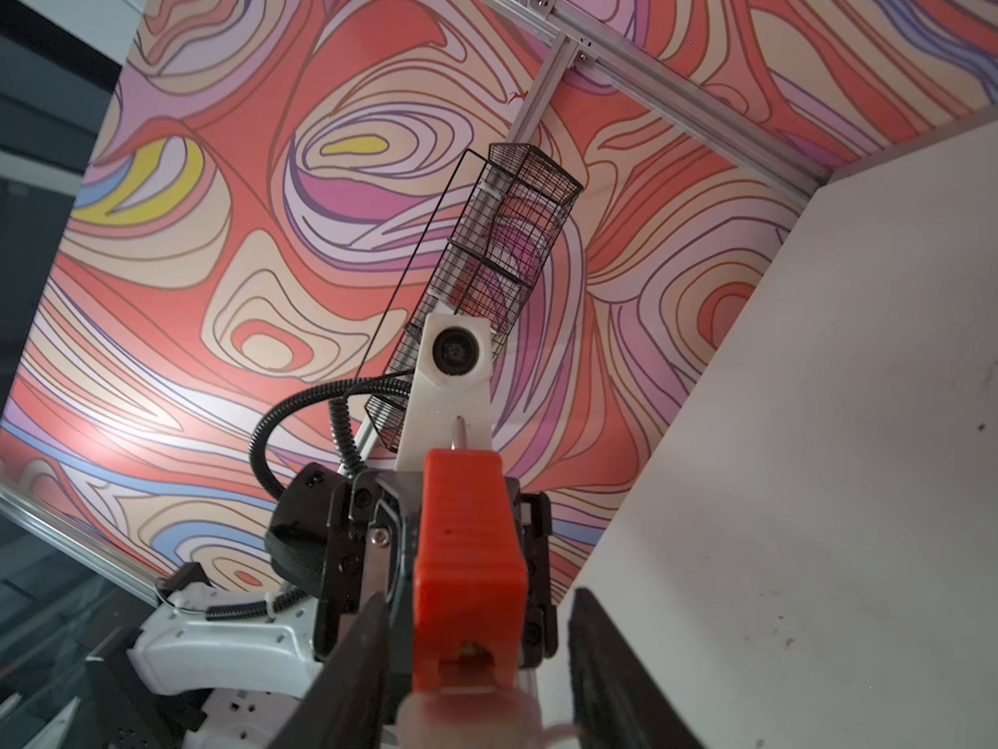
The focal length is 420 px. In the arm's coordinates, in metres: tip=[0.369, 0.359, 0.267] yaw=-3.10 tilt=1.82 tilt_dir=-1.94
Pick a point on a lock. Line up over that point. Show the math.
Lock: pixel (467, 551)
Going straight down, the gripper lands: below the image
Gap right in the image: about 0.015 m
Gap up in the image: about -0.011 m, after correcting for the viewing angle (in raw pixels, the point is above the landing spot)
Image right, in the arm's axes = (cos(yaw), sin(yaw)) = (cos(-3.10), sin(-3.10)) = (-0.999, -0.042)
Image up, in the arm's axes = (-sin(yaw), cos(yaw)) = (0.042, -0.999)
Move = gap right * image right + gap up * image up = 0.015 * (-0.999, -0.042) + (-0.011) * (0.042, -0.999) = (-0.015, 0.010) m
New position = tip + move = (0.369, 0.359) + (-0.015, 0.010) = (0.354, 0.369) m
Length of the move = sqrt((-0.015)^2 + 0.010^2) = 0.018 m
Lined up before moving (within 0.02 m)? 0.018 < 0.02, so yes
